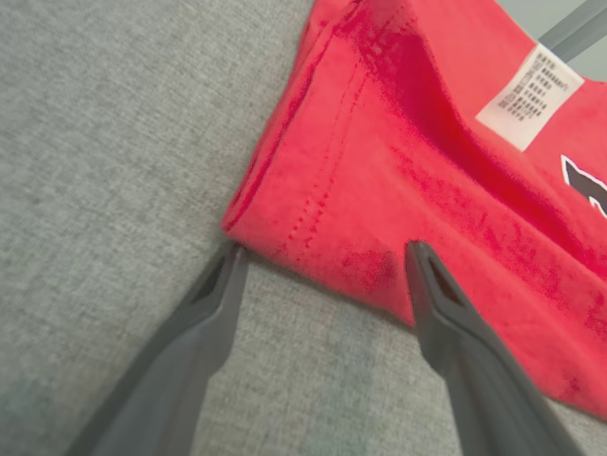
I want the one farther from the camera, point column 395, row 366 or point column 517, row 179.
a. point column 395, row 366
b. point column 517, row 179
b.
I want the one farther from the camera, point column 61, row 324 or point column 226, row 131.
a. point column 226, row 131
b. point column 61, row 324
a.
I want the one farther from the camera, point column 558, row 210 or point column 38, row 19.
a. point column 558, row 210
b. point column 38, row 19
a.
